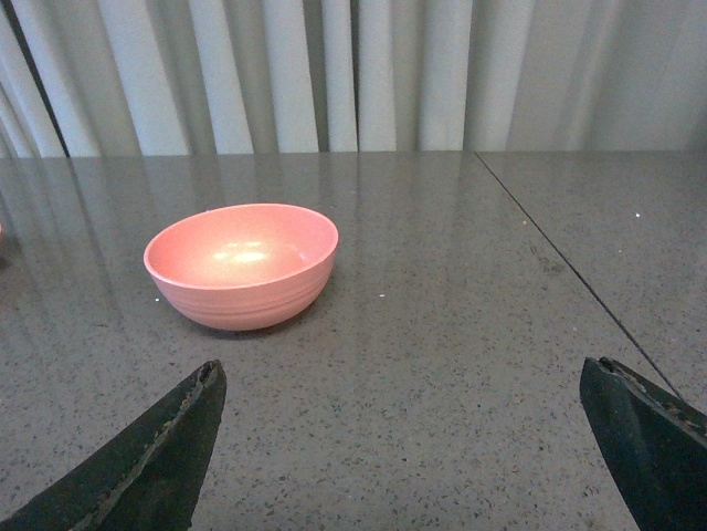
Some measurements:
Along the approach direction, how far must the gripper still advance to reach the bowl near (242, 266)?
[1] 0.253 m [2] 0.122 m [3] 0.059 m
1
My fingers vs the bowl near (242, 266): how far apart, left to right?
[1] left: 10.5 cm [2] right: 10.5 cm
1
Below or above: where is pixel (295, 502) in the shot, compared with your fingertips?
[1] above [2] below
2
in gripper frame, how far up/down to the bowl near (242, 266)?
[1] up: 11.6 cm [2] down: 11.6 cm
2
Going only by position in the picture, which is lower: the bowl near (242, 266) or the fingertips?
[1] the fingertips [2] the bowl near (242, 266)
1
